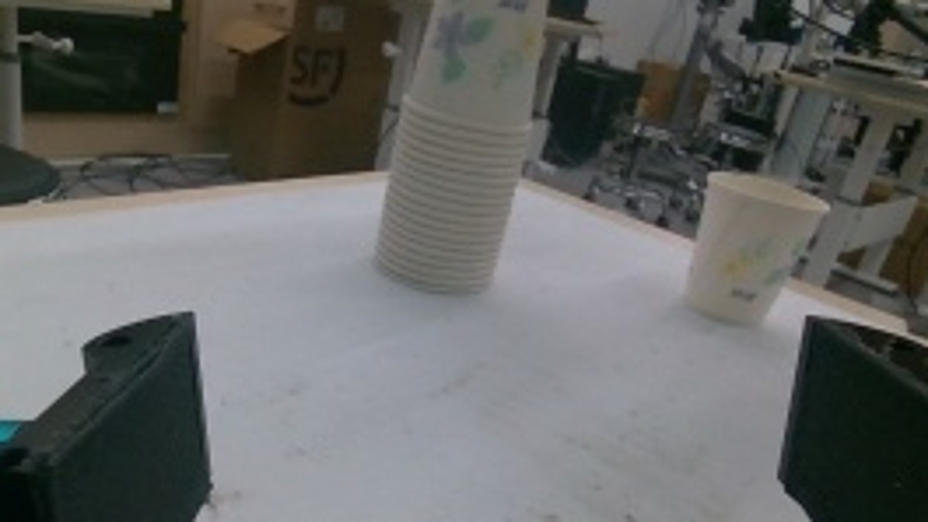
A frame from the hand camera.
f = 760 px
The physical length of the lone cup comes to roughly 10 cm.
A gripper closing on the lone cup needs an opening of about 6 cm.
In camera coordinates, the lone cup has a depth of 45 cm.
